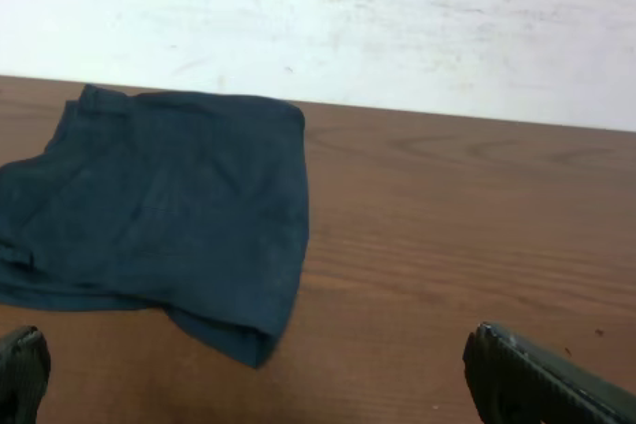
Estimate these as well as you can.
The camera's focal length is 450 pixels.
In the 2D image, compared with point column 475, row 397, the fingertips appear higher.
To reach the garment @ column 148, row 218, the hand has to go left.
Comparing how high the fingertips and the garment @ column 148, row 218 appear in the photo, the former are lower.
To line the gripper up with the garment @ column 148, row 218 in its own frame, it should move 8.3 cm left and 9.2 cm down.
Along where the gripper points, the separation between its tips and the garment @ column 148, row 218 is 21.8 cm.
